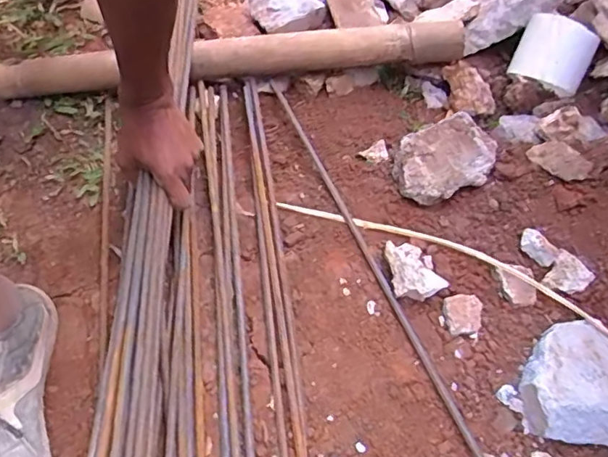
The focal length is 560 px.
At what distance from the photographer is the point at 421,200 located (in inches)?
24.28

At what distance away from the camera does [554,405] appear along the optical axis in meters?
0.490

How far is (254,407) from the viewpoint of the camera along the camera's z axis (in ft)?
1.656

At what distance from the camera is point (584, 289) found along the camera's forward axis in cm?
55.9

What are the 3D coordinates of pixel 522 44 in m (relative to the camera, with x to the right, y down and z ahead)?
(0.269, -0.227, 0.697)

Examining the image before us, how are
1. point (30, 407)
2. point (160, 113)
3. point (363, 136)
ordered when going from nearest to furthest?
point (30, 407), point (160, 113), point (363, 136)

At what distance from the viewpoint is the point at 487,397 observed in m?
0.524

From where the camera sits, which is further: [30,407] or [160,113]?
[160,113]

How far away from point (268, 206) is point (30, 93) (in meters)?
0.366

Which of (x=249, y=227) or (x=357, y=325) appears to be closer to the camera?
(x=357, y=325)

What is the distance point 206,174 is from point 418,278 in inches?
10.44

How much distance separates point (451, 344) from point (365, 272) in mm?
108

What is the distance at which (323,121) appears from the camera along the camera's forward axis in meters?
0.724

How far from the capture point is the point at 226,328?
542mm

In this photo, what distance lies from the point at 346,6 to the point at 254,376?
0.539 meters

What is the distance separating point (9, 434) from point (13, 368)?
51mm

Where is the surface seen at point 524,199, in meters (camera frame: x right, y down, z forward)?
(0.242, -0.032, 0.623)

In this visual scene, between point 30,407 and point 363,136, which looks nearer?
point 30,407

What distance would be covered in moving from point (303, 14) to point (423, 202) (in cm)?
34.7

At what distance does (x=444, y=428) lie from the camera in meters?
0.498

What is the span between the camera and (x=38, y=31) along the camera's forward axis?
2.549 feet

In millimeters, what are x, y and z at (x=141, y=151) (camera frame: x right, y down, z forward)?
(-155, -73, 529)

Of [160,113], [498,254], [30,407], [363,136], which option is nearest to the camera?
[30,407]
